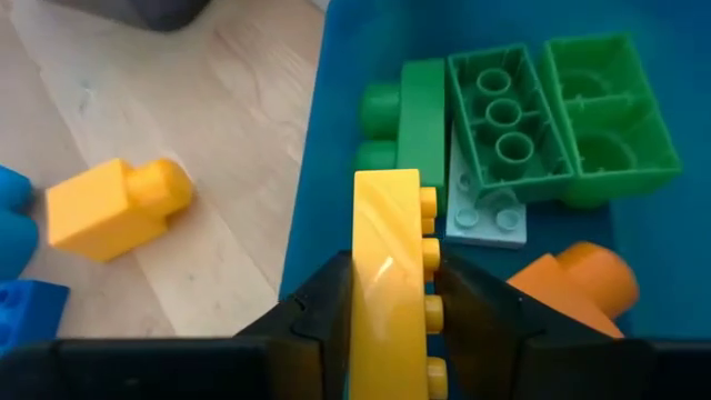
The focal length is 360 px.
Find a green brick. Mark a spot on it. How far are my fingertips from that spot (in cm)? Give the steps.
Where the fingertips would meet: pixel (392, 264), depth ≈ 10.9 cm
Green brick: pixel (514, 153), depth ≈ 13.3 cm
Forward = object depth - fingertip depth = 13.3 - 10.9 = 2.4 cm
Right of the fingertips ≈ 4.8 cm
Down from the fingertips ≈ -3.7 cm
Total distance = sqrt(forward^2 + right^2 + down^2) = sqrt(2.4^2 + 4.8^2 + (-3.7)^2) = 6.5 cm
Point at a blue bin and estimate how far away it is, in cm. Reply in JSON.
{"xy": [383, 32], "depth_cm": 15.9}
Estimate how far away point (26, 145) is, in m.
0.230
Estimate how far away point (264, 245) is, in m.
0.174
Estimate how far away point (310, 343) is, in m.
0.054
